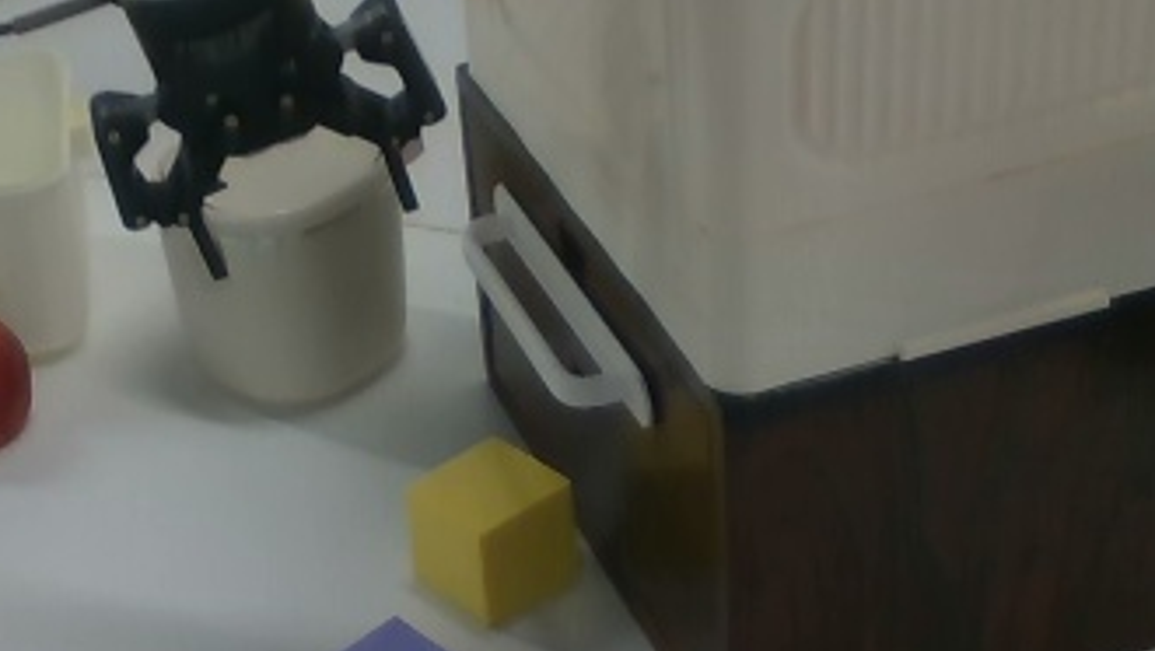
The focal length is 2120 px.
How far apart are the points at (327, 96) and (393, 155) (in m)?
0.046
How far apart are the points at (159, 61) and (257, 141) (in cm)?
7.0
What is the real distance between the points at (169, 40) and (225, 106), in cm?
5.5
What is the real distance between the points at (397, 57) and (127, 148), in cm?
12.1
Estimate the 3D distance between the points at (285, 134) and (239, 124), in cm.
2.7
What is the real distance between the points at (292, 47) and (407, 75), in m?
0.064
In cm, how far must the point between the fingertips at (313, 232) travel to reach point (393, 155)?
5.9
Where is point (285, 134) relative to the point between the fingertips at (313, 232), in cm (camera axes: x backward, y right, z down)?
5.3, -1.2, -4.0
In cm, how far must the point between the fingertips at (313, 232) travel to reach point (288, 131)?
6.9
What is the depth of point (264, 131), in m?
0.913
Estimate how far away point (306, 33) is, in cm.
87.1
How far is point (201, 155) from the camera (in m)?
0.909
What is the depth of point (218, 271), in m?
0.961
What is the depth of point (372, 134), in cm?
92.3
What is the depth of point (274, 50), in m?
0.860
